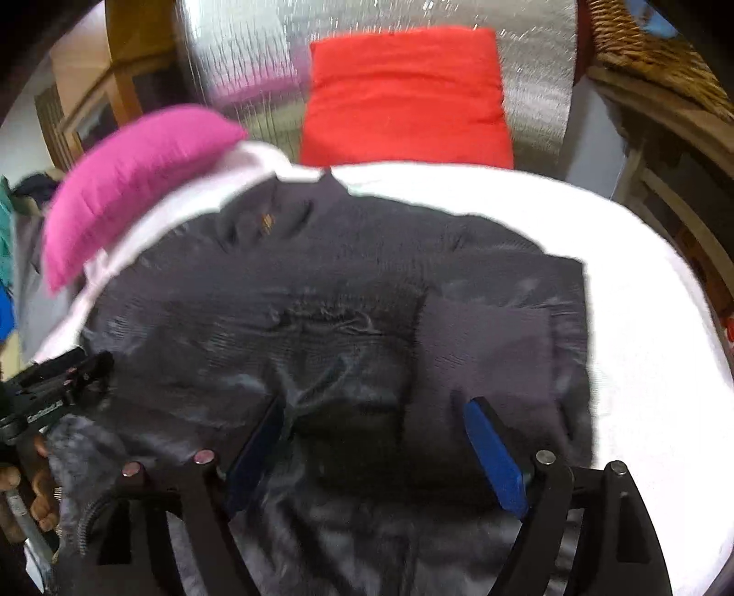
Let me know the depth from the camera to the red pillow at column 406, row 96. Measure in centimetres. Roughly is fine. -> 36 centimetres.
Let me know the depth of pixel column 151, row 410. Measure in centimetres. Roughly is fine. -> 14 centimetres.
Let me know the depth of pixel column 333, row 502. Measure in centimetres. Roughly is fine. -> 11 centimetres.
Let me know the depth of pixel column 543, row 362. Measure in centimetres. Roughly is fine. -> 12 centimetres.
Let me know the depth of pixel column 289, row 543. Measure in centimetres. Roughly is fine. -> 9 centimetres.
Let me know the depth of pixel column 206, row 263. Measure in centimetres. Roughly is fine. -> 24 centimetres.
